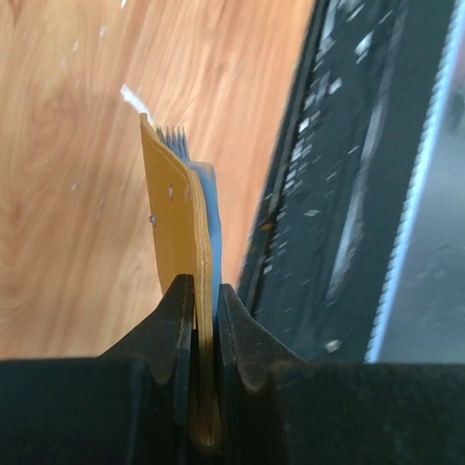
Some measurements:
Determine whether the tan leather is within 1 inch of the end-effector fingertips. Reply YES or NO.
NO
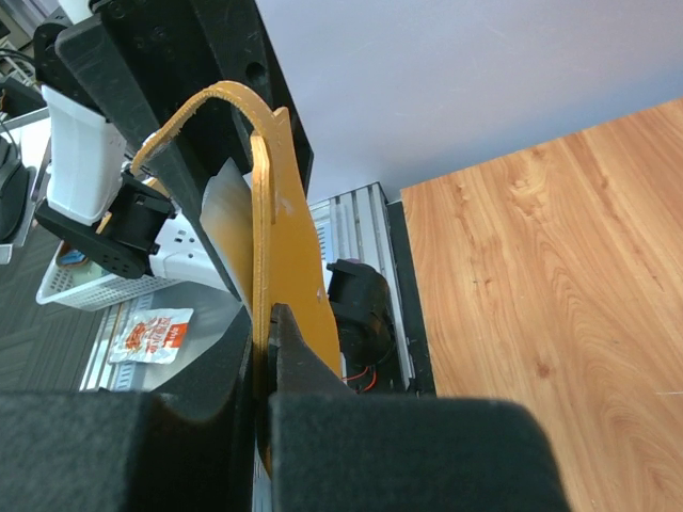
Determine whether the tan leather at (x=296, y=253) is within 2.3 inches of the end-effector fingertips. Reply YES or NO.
YES
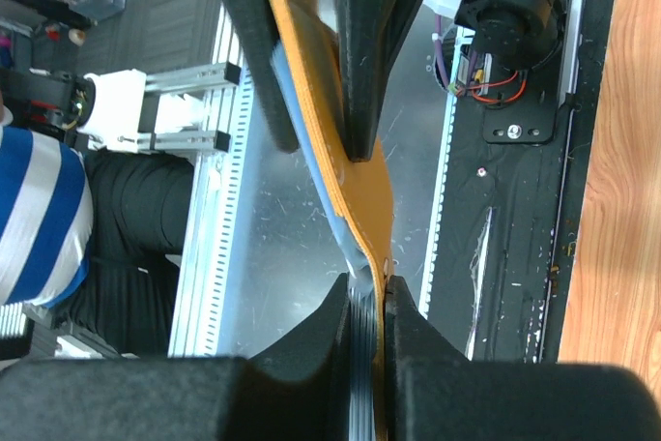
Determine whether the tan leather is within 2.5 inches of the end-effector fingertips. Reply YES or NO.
YES
